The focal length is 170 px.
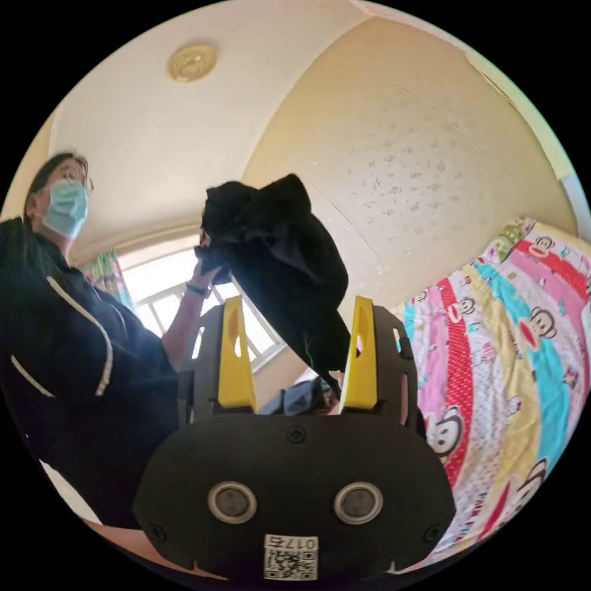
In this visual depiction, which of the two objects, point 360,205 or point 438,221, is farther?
point 360,205

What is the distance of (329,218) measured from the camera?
132.0cm

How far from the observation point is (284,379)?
157.1cm

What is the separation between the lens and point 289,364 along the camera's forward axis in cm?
169.3

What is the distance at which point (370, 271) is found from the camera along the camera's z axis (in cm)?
128.9

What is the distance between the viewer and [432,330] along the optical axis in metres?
0.66

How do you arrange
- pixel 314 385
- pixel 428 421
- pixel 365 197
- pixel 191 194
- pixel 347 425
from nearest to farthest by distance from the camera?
1. pixel 347 425
2. pixel 428 421
3. pixel 314 385
4. pixel 365 197
5. pixel 191 194

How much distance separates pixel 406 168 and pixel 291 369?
1.94 meters

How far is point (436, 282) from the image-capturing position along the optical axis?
96.7cm

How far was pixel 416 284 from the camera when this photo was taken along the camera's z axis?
42.37 inches

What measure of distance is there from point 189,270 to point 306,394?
191.9 centimetres

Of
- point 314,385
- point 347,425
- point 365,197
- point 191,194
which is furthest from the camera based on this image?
point 191,194

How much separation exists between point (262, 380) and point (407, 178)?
1.96 metres

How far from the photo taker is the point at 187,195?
162.3 centimetres

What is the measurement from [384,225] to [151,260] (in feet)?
8.06

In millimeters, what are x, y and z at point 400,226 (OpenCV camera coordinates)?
(720, -516, 992)

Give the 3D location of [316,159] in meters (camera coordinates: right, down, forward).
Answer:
(0.174, -1.175, 1.135)

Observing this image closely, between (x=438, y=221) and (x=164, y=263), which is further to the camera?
(x=164, y=263)

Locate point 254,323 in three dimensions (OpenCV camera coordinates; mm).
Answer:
(-490, 253, 2002)

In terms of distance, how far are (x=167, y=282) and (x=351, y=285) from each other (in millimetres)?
1932

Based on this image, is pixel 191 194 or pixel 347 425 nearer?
pixel 347 425

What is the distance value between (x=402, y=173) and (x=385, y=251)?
57.3 cm

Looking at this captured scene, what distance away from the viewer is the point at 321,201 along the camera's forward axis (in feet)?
4.26
